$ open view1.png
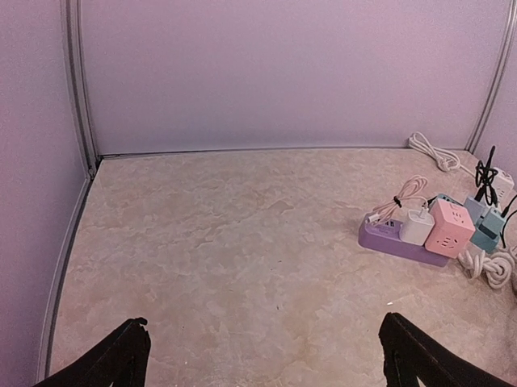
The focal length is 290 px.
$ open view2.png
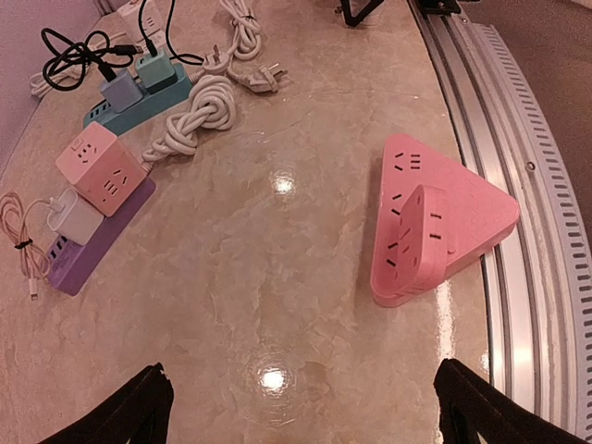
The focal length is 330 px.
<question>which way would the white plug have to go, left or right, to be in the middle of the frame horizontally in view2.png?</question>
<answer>Right.</answer>
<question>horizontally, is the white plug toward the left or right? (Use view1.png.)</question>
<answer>Right.</answer>
